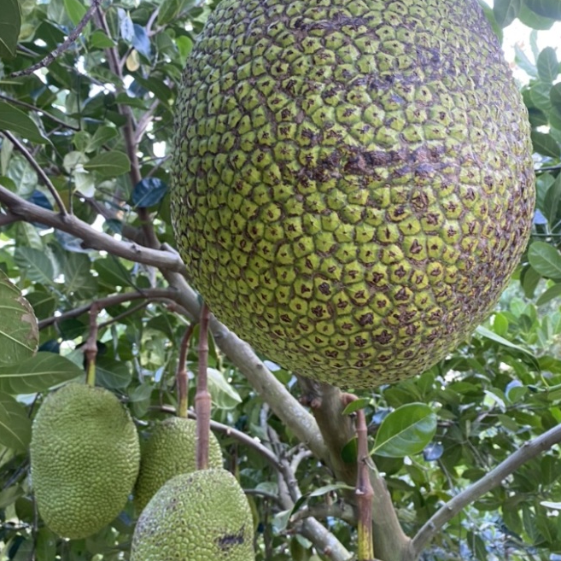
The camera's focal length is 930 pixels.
**Question:** how far the fruit stalk seen at [203, 398] from the jackfruit seen at [349, 163]
I need it in mm.
**Answer:** ~511 millimeters

**Question:** I need the length of the fruit stalk seen at [203, 398]. I need it in mm.
**Answer:** ~212 millimeters

**Question:** From this photo, how wide is the fruit stalk seen at [203, 398]? I need it in mm.
**Answer:** ~19 millimeters

**Question:** Work out how far the jackfruit seen at [349, 163] is from the camera's viewpoint. I need it in mm.
**Answer:** ~769 millimeters

**Question:** camera to the fruit stalk seen at [203, 398] distance pls
I need it in mm.
**Answer:** ~1183 millimeters

